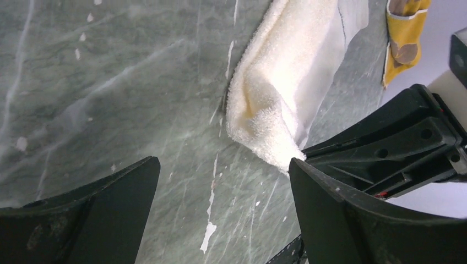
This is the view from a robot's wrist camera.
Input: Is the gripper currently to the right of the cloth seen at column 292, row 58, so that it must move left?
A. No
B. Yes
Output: A
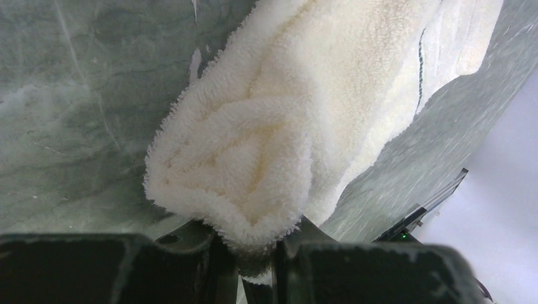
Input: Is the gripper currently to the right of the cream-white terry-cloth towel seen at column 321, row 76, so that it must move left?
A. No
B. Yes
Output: A
